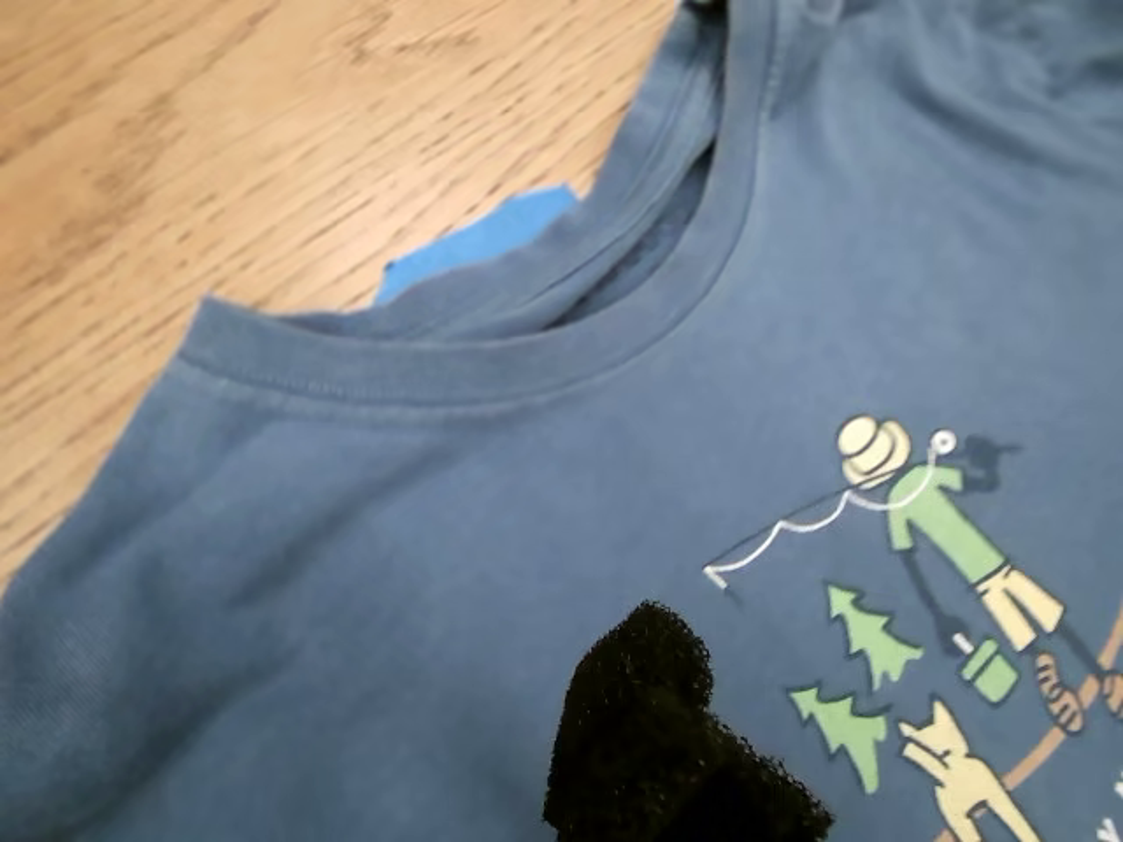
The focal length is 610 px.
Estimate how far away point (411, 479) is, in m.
0.152
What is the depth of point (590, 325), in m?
0.168
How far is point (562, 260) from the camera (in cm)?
17.1
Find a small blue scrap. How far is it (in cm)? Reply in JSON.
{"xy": [474, 244], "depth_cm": 17.3}
